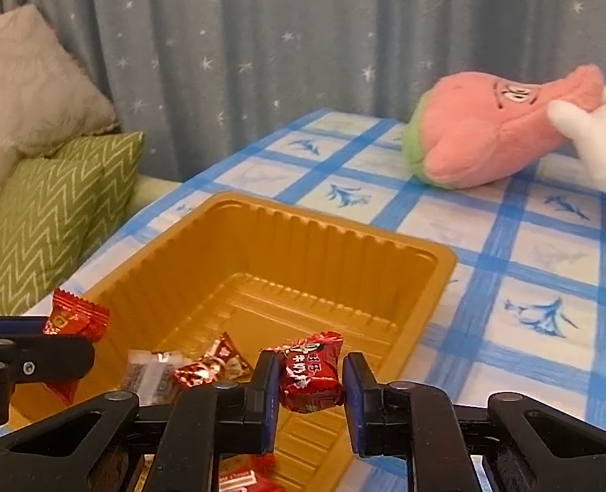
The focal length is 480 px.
(1) How far does the camera sit from the spot at pixel (574, 341)?
Solution: The depth is 34.0 centimetres.
(2) In the actual world, the pink plush at pixel (495, 129) is how far from the red candy packet at pixel (309, 370)?
Solution: Best guess: 42.7 centimetres.
(3) For the orange plastic tray at pixel (331, 227) and the red candy packet at pixel (309, 370), which is farther from the camera?
Solution: I'd go with the orange plastic tray.
(4) How far is the pink plush at pixel (495, 129) from me, looking through this camera?
Solution: Depth: 47.6 centimetres.
(5) Tell me how far into the scene the spot at pixel (269, 322) sits, measured from the camera.
Solution: 38.5 centimetres, roughly.
(6) How far is the spot at pixel (526, 271) from where the picture was taken?
Solution: 41.8 centimetres from the camera.
(7) Which is nearest the camera out of the spot at pixel (32, 368) and the spot at pixel (41, 18)?
Solution: The spot at pixel (32, 368) sits closer.
(8) Distance between the orange plastic tray at pixel (331, 227) and the spot at pixel (269, 322) please
Solution: Close to 8.9 centimetres.
